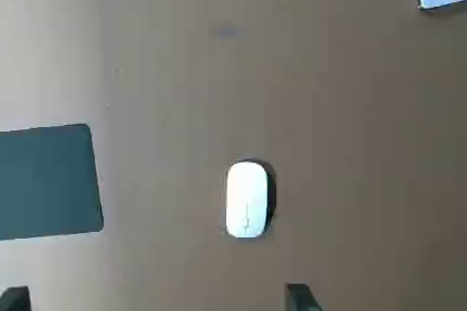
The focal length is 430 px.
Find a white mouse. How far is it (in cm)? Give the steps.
Pixel: (246, 198)
Edge pixels: (246, 238), (248, 162)
Apparent size = sqrt((248 - 246)^2 + (238 - 162)^2) = 76 px
Physical size: about 10.9 cm
Depth = focal length * physical size / apparent size = 430 * 10.9 / 76 = 61.7 cm
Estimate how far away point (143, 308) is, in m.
0.655
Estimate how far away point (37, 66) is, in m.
0.621
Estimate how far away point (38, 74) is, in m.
0.622
